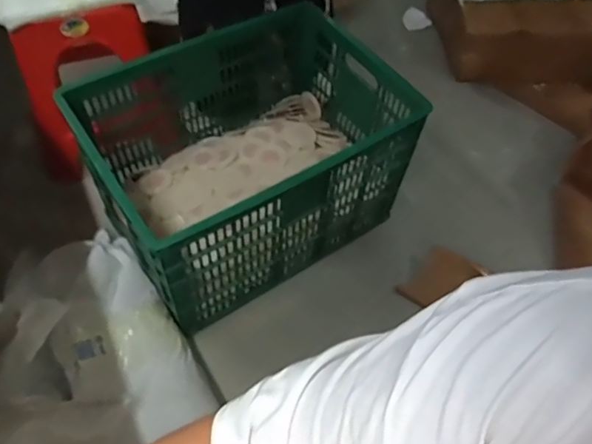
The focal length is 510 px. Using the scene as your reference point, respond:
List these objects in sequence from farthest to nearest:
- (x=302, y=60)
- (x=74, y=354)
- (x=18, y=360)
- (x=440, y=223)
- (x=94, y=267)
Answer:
(x=440, y=223)
(x=302, y=60)
(x=94, y=267)
(x=74, y=354)
(x=18, y=360)

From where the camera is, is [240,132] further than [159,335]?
Yes

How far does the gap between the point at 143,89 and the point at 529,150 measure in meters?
1.153

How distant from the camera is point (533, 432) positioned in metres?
0.200

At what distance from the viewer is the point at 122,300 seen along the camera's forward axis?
1058 mm

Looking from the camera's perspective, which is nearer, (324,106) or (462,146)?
(324,106)

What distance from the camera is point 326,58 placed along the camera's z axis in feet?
4.268

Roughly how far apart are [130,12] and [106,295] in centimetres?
66.2

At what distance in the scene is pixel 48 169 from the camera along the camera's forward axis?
1382 millimetres

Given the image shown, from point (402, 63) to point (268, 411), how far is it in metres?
1.501

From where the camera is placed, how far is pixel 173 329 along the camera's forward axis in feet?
3.487

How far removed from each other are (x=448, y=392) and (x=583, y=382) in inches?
2.28

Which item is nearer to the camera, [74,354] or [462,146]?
[74,354]

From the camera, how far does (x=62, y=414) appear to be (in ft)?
2.749

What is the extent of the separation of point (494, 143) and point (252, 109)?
0.764m

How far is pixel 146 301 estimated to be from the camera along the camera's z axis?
1.089m

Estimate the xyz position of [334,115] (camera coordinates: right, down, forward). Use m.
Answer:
(0.106, -0.293, 1.407)

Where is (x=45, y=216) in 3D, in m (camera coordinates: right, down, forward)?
(-0.677, -0.015, 1.383)

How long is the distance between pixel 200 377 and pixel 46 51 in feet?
2.528

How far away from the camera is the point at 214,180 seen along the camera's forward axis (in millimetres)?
1233

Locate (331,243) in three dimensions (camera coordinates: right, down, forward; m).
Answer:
(0.089, 0.052, 1.280)

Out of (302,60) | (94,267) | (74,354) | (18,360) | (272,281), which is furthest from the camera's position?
(302,60)

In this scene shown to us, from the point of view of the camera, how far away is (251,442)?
331 millimetres
